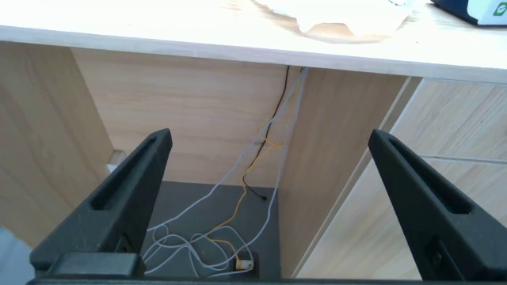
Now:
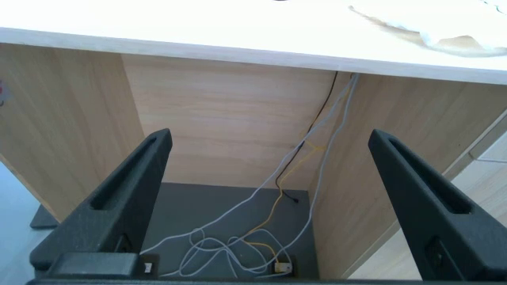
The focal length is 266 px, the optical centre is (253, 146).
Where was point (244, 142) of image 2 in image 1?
[206, 139]
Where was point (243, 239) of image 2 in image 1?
[206, 236]
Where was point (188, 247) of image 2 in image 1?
[151, 243]
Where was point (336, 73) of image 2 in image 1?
[288, 67]
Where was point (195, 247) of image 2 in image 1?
[157, 243]
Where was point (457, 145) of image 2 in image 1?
[366, 138]
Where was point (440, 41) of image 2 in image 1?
[313, 27]
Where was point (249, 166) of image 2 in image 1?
[215, 163]
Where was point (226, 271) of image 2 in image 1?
[187, 268]
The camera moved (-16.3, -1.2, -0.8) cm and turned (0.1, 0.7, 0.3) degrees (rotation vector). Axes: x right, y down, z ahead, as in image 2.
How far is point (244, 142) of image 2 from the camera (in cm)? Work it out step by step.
Match in image 1: (206, 139)
Lens distortion: small
With the camera's turn undone = (206, 139) rotated by (-0.1, -0.7, -0.3) degrees = (203, 140)
Shift in x = 203 − 244 = -41 px
Pixels from centre = 203 − 253 = -50 px
Depth = (focal length × move right − pixels from centre × move ahead) ÷ shift = (266 × (-16.3) − (-50) × (-0.8)) ÷ (-41) = (-4335.8 − 40) ÷ (-41) = -4375.8 ÷ (-41) = 106.7 cm
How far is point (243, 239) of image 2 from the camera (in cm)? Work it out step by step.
Match in image 1: (206, 236)
Lens distortion: small
With the camera's turn undone = (206, 236) rotated by (-0.1, -0.7, -0.3) degrees = (203, 237)
Shift in x = 203 − 243 = -40 px
Pixels from centre = 203 − 253 = -50 px
Depth = (focal length × move right − pixels from centre × move ahead) ÷ shift = (266 × (-16.3) − (-50) × (-0.8)) ÷ (-40) = (-4335.8 − 40) ÷ (-40) = -4375.8 ÷ (-40) = 109.4 cm
